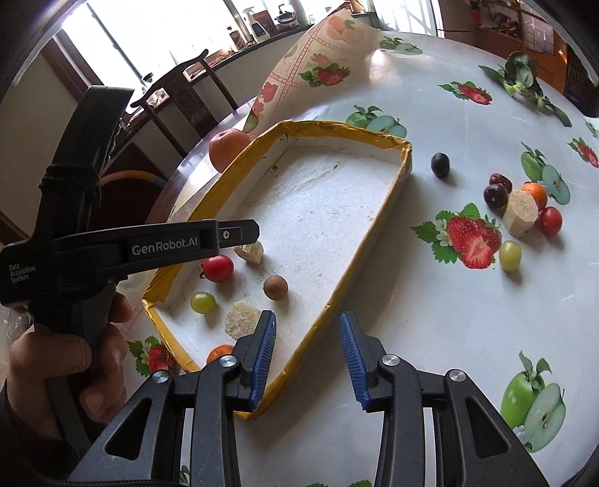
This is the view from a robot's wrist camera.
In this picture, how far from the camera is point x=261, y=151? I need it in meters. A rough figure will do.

About 0.28 m from the camera.

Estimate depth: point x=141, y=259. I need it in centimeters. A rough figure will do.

7 cm.

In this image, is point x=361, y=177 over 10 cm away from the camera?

yep

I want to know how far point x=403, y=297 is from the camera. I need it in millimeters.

Estimated at 174 mm.

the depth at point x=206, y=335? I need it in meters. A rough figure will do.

0.21 m.

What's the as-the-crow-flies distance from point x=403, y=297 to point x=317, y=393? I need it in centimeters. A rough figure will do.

Roughly 10 cm.

